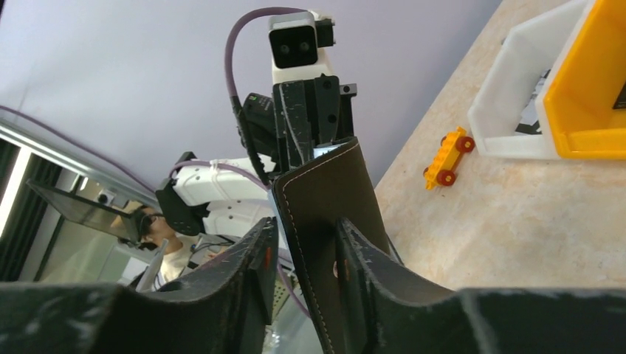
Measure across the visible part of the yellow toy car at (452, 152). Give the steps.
Physical size: about 11.5 cm
Opposite edges: (431, 189), (465, 130)
Size in the image = sqrt((465 - 431)^2 + (189 - 130)^2) = 68 px
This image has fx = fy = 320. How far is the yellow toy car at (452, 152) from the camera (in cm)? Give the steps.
Depth = focal length * physical size / size in the image = 320 * 11.5 / 68 = 54.1 cm
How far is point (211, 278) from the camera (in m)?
0.078
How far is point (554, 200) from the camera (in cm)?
35.2
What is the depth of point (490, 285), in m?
0.375
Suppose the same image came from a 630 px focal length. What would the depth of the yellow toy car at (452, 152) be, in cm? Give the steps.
Depth = focal length * physical size / size in the image = 630 * 11.5 / 68 = 106.5 cm
